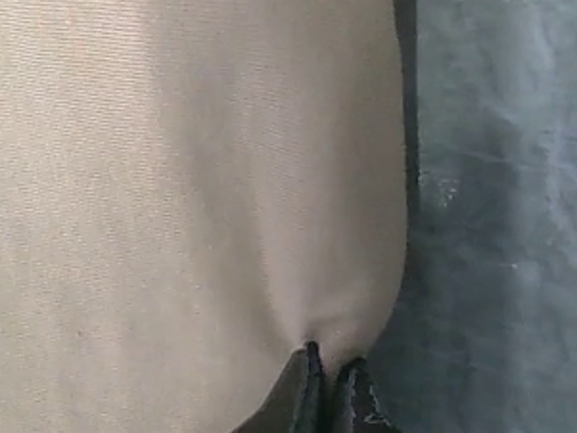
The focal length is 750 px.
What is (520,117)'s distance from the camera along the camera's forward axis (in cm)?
13.4

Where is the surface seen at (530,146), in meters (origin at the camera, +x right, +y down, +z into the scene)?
(0.044, -0.013, 0.134)

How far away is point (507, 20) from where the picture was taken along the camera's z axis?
5.23 inches

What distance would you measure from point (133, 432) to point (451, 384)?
7.2 cm

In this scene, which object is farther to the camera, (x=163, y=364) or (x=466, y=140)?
(x=163, y=364)

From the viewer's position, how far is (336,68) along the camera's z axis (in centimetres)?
13.9

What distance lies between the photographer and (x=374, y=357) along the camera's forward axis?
15.0cm

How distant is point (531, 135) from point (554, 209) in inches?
0.56

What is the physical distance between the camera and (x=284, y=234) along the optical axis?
147 millimetres

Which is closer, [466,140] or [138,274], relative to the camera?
[466,140]

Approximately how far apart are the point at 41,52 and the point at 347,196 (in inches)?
2.69

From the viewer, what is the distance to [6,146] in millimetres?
165

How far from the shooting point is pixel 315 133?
0.141 metres

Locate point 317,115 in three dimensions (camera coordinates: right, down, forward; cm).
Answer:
(0.6, -1.8, 14.1)

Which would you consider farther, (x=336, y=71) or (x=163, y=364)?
(x=163, y=364)

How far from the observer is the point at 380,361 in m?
0.149

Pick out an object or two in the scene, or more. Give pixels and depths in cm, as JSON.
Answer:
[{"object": "tan cloth", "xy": [66, 108], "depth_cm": 15.8}]

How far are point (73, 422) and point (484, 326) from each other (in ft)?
0.311
